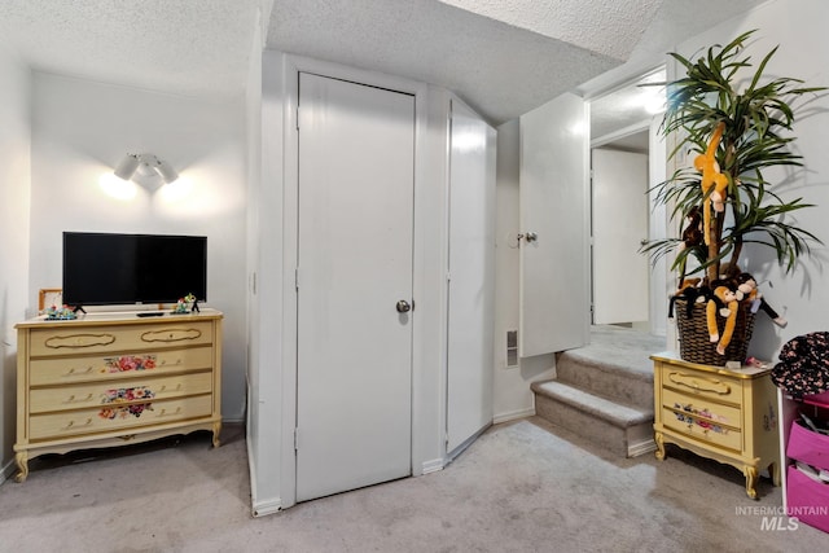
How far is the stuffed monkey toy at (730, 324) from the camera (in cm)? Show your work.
Endpoints: (728, 287), (717, 353)
Real size ~ 33.2 cm
Size in the image = sqrt((728 - 717)**2 + (353 - 287)**2) = 67 px
Focal length ~ 380 px
Depth = focal length * real size / size in the image = 380 * 33.2 / 67 = 188.3 cm
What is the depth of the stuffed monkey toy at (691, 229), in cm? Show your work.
Endpoints: (693, 206), (696, 246)
Real size ~ 22.0 cm
Size in the image = sqrt((696 - 693)**2 + (246 - 206)**2) = 40 px
Depth = focal length * real size / size in the image = 380 * 22.0 / 40 = 209.0 cm
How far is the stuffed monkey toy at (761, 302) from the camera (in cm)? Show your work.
Endpoints: (740, 272), (781, 327)
Real size ~ 35.1 cm
Size in the image = sqrt((781 - 740)**2 + (327 - 272)**2) = 69 px
Depth = focal length * real size / size in the image = 380 * 35.1 / 69 = 193.3 cm
